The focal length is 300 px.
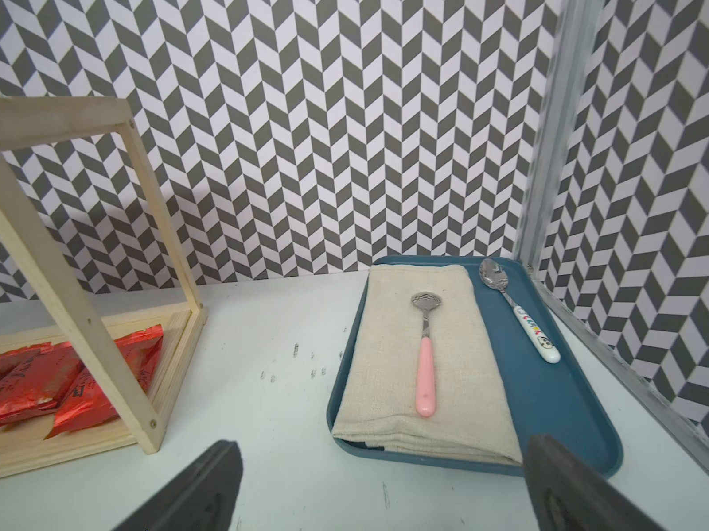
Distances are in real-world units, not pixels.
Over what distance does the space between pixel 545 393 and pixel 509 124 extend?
1.165 ft

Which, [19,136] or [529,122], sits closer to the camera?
[19,136]

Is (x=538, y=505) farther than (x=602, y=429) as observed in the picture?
No

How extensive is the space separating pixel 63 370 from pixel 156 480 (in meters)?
0.286

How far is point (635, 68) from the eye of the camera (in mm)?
318

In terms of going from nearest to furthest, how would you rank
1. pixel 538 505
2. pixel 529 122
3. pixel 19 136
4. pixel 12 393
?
pixel 538 505
pixel 19 136
pixel 12 393
pixel 529 122

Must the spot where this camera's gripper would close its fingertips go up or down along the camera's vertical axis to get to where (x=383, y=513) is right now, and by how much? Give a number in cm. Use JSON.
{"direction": "down", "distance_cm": 10.3}

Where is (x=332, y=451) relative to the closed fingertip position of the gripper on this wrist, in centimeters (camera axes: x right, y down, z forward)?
(-1.9, 8.4, 13.8)

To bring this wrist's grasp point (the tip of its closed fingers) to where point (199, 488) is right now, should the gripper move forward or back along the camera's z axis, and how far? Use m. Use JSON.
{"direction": "back", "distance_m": 0.027}

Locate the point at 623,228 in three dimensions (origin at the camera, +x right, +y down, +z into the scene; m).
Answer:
(0.308, -0.039, 0.337)

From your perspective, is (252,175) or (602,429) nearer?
(602,429)

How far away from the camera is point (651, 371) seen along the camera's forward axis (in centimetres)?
30.4

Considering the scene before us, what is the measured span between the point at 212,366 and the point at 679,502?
1.298 ft

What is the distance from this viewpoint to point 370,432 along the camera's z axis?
0.731ft

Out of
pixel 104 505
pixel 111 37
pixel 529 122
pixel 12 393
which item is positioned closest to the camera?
pixel 104 505

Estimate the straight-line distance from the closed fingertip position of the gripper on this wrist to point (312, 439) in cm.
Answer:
17.2

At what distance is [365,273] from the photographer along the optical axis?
0.468 meters

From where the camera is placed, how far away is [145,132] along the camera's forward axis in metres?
0.424

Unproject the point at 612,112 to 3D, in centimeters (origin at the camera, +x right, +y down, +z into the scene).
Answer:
(30.1, -16.7, 34.7)

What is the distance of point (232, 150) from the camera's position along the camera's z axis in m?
0.438

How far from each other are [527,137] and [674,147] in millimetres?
187

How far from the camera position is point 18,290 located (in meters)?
0.492

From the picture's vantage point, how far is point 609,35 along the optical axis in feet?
1.133

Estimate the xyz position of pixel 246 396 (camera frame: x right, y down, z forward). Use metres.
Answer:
(-0.102, 0.117, 0.279)

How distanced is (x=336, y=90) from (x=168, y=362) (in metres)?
0.369

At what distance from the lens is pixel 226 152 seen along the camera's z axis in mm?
439

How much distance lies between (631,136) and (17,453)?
2.041 ft
